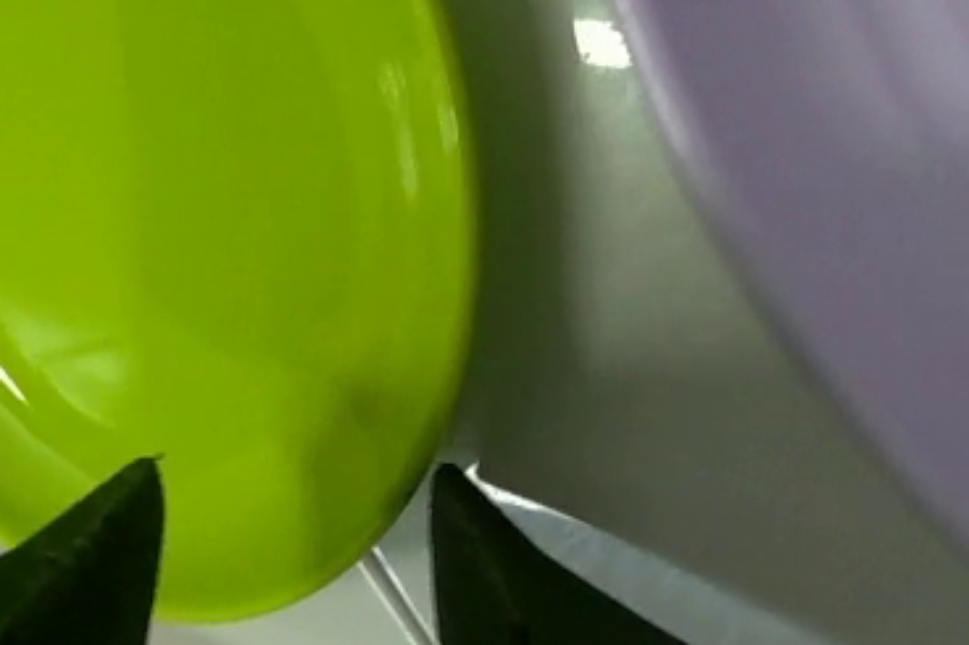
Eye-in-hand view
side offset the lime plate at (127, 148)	left: 3 centimetres
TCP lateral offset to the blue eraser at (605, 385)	no blue eraser visible
